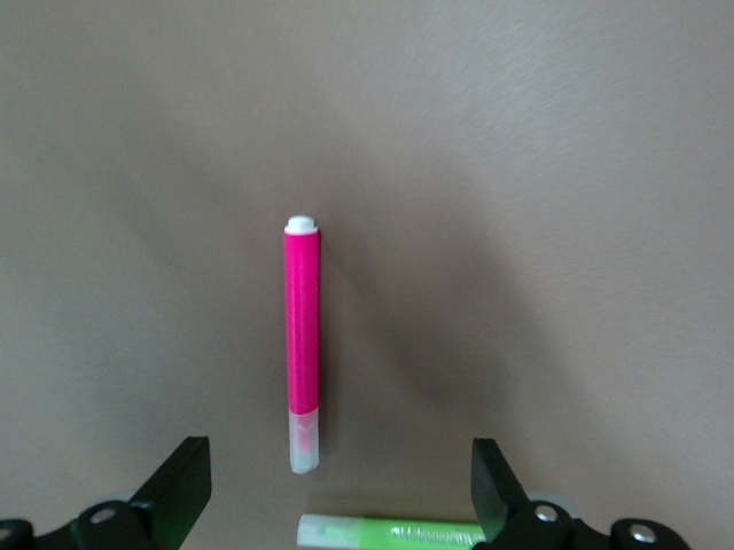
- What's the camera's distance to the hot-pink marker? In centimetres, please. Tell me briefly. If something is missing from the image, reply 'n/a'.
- Looks like 21.4 cm.
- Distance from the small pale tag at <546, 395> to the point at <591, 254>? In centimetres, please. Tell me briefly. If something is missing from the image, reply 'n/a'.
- n/a
